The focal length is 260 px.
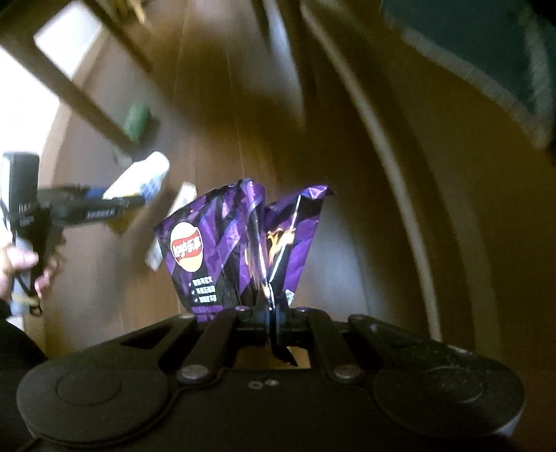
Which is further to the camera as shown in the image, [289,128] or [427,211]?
[289,128]

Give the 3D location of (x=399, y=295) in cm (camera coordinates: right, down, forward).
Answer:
(19.4, 8.8, 36.7)

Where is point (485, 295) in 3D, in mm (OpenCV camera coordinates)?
(332, 88, 303)

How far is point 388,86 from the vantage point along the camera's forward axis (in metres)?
0.408

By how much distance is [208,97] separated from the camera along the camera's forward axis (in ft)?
1.744

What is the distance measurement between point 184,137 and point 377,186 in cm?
40.6

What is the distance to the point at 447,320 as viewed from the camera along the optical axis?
33.3 cm

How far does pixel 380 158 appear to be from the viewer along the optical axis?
41.7cm

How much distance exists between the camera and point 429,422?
36 mm

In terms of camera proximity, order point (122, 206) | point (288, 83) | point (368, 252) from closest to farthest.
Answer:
1. point (122, 206)
2. point (368, 252)
3. point (288, 83)

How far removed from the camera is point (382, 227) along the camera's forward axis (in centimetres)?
39.5

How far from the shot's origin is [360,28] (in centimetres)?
44.9

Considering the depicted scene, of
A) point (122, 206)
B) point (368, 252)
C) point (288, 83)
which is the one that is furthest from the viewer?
point (288, 83)

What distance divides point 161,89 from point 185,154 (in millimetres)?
275

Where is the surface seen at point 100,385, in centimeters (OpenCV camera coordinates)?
(-4.1, 3.5, 4.4)

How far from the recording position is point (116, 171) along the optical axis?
0.532 m

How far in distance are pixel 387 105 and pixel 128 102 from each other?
68.6cm

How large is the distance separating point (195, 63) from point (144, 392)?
0.777 metres

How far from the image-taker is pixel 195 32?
0.640 m

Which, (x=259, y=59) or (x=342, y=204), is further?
(x=259, y=59)

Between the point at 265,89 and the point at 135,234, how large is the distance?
0.417 m

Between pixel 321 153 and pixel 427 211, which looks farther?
pixel 321 153

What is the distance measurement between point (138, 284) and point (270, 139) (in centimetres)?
38.1
